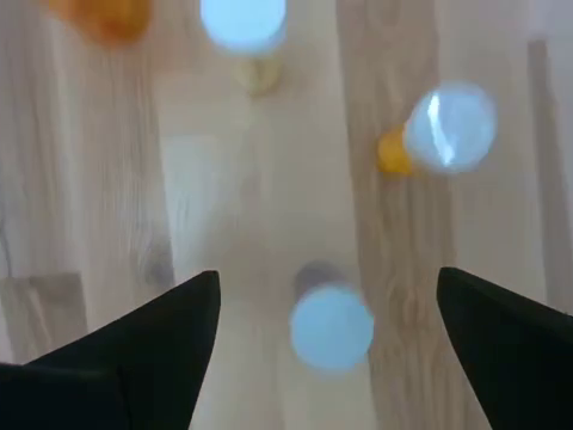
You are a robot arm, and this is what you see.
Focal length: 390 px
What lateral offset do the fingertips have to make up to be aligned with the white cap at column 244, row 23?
1.0 in left
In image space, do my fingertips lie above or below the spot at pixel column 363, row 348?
above
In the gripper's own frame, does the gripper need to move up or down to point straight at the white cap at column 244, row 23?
up
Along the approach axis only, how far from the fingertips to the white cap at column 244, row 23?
1.6 in
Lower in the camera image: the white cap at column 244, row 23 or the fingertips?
the fingertips
